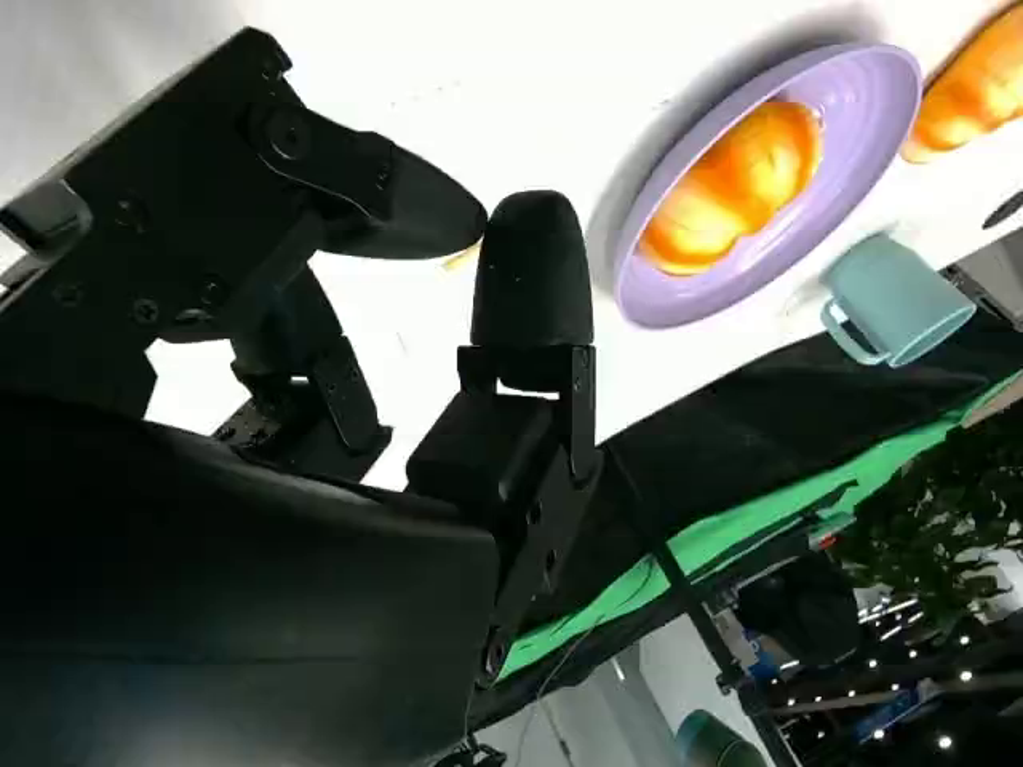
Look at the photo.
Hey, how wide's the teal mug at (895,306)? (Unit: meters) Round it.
0.12 meters
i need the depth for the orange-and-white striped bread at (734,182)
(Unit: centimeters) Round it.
30 centimeters
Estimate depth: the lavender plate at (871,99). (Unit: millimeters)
344 millimeters
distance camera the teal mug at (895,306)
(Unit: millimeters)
505 millimeters
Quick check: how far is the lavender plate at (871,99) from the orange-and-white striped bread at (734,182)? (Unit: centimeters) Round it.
12 centimeters
